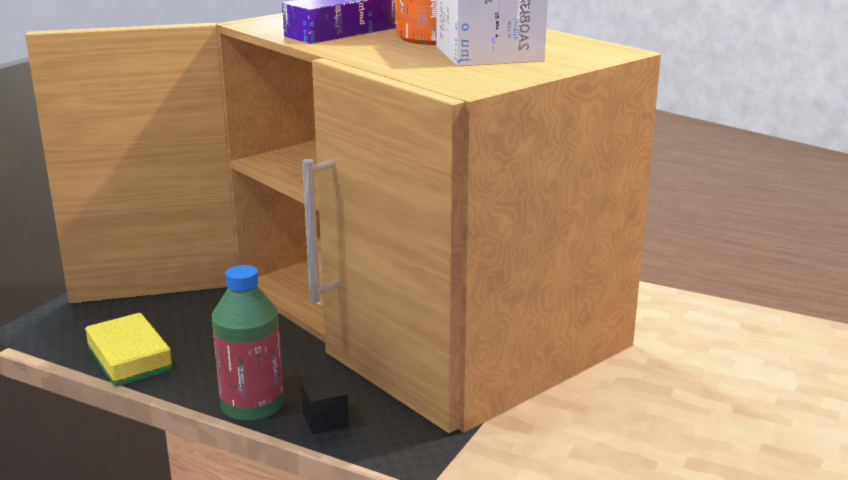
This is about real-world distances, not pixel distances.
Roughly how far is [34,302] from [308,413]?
0.720m

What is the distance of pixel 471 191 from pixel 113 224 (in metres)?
0.518

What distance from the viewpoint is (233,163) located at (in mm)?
1181

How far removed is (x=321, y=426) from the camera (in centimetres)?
96.6

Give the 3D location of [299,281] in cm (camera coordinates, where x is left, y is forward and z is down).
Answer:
(15.6, 125.1, 5.2)

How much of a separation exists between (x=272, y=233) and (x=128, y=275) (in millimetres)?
181

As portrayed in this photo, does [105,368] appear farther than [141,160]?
No

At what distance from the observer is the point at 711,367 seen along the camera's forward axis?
1.079m

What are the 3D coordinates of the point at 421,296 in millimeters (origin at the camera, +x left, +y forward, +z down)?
(2, 936, 53)

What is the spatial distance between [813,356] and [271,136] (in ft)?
2.209

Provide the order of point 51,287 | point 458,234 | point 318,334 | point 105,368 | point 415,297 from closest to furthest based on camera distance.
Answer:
point 458,234 < point 415,297 < point 105,368 < point 318,334 < point 51,287

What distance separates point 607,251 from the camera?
1.032 meters

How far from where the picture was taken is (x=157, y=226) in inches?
47.17

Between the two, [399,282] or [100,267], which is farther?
[100,267]

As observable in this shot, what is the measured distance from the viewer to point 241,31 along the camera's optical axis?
3.575 feet

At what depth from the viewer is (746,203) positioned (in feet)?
11.199

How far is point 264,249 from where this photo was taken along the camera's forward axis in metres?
1.256
